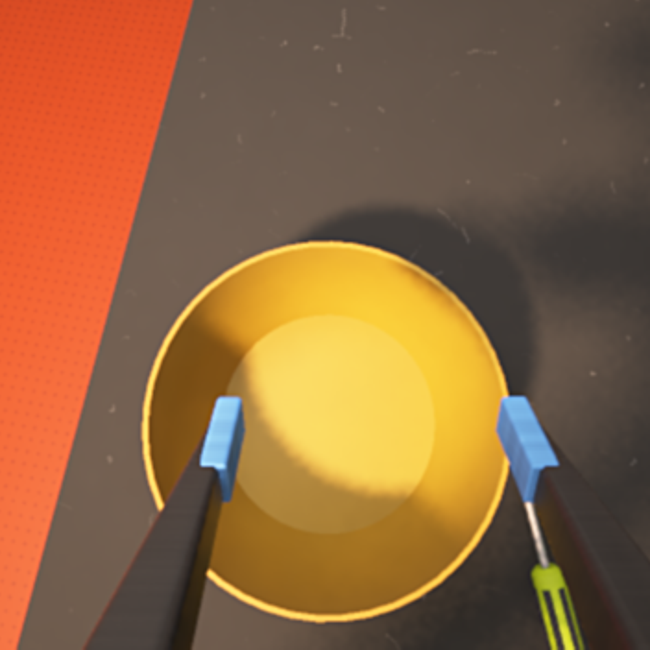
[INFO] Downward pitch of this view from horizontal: 79°
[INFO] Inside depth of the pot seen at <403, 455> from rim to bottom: 3.1 inches
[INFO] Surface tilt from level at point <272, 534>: 64°
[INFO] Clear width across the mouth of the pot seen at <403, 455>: 7.1 inches
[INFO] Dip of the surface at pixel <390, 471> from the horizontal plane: 0°
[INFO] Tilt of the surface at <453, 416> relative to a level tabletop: 66°
